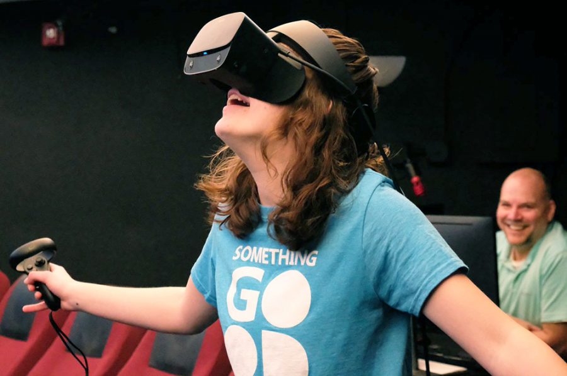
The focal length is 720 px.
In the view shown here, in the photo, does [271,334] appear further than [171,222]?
No

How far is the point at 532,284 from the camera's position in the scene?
2.76 meters

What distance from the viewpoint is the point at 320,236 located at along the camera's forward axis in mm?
989

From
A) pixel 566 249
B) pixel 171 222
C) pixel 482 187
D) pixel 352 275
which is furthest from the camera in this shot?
pixel 171 222

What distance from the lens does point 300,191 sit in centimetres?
101

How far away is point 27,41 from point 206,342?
10.7ft

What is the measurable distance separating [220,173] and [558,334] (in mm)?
1753

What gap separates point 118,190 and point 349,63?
3.83 m

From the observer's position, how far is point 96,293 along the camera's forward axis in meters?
1.29

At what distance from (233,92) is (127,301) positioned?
45 centimetres

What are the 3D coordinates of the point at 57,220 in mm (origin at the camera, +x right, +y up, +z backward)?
(-1520, -218, -4852)

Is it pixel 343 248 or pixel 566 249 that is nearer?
pixel 343 248

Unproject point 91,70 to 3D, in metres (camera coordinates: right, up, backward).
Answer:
(-1.25, 0.77, -4.70)

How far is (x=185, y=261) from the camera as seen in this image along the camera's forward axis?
15.0 feet

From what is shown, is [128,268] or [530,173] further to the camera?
[128,268]

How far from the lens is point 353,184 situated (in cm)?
102

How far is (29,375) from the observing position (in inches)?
113

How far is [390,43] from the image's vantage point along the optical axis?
13.1 feet

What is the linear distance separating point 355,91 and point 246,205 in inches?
9.3

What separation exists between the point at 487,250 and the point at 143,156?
9.93 ft

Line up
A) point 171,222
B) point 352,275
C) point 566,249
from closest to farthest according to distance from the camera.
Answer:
1. point 352,275
2. point 566,249
3. point 171,222

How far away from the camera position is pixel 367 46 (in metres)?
4.05

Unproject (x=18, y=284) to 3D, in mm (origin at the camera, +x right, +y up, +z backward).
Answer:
(-1163, -424, -3172)
